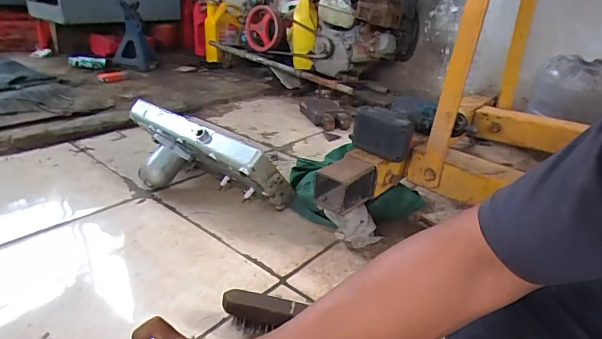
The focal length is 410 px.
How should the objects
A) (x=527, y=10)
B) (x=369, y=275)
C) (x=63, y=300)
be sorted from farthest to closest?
(x=527, y=10), (x=63, y=300), (x=369, y=275)

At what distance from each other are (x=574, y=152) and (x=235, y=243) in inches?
23.27

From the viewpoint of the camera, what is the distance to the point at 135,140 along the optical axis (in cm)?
112.3

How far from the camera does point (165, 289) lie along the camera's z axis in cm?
63.2

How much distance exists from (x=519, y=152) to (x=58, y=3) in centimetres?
178.8

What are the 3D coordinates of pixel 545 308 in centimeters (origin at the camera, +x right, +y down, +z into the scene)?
(20.6, 11.7, 34.6)

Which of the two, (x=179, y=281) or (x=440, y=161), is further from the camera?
(x=440, y=161)

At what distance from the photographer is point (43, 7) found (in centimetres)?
169.7

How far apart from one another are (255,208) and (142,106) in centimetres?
34.5

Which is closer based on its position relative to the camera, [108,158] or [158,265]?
[158,265]

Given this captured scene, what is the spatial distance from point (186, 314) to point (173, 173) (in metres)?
0.365

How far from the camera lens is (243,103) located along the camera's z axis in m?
1.542

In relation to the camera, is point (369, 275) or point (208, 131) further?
point (208, 131)

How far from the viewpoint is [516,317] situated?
36.5 centimetres

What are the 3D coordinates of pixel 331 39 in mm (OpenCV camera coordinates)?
(115, -489, 1543)

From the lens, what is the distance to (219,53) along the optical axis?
6.163 feet

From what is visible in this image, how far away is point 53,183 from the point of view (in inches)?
35.23

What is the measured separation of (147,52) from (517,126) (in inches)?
56.93

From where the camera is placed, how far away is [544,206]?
0.283 m

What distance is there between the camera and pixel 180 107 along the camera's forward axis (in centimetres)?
140.3

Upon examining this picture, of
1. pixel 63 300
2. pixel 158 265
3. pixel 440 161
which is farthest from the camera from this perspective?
pixel 440 161

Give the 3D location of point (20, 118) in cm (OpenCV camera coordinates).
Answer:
(-76.0, -13.8, 111.1)

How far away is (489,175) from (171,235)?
1.920ft
